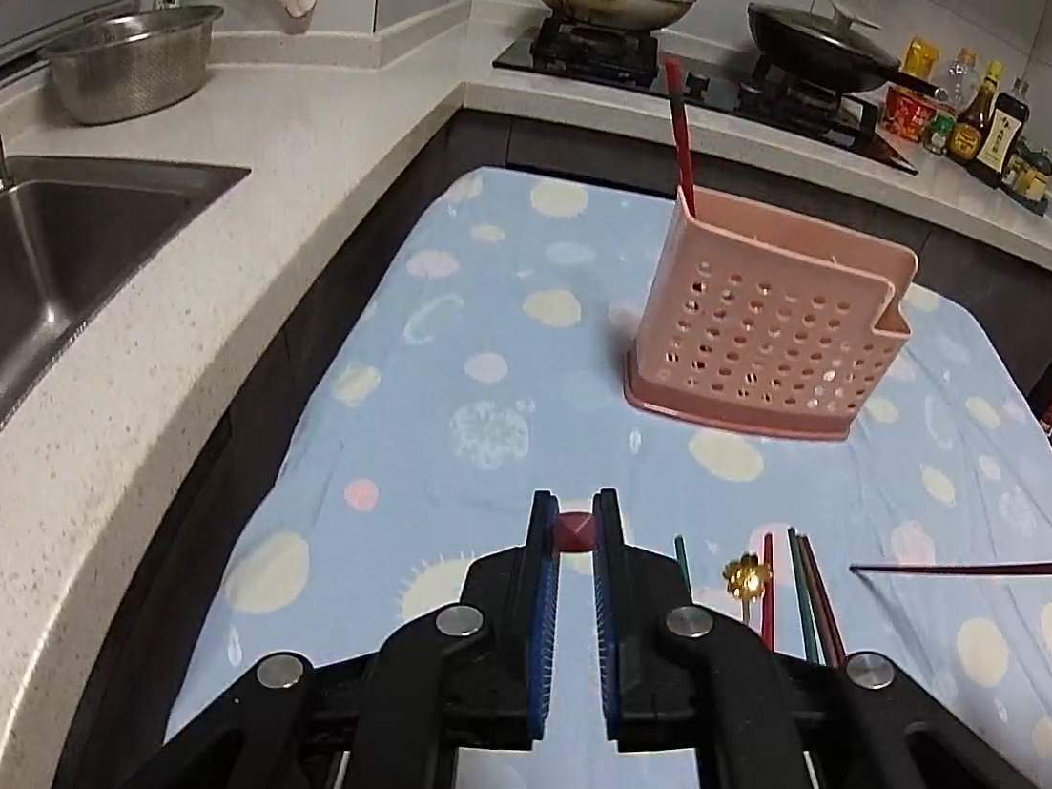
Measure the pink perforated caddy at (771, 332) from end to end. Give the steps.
True size ≈ 15.9 cm
Edges: (743, 431), (805, 215)
Size in pixels = √((805 − 743)² + (431 − 215)²) = 225 px
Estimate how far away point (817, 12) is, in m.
1.12
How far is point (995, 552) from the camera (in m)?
0.35
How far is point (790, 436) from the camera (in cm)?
41.0
